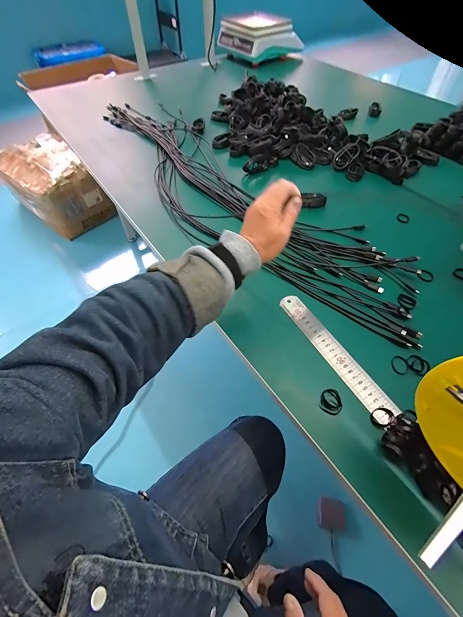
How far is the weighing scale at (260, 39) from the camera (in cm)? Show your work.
Edges: (216, 44), (296, 33)
Actual size: about 38.7 cm
Size in the image = sqrt((296 - 216)^2 + (44 - 33)^2) = 81 px
Focal length: about 290 px
Depth = focal length * actual size / size in the image = 290 * 38.7 / 81 = 138.6 cm
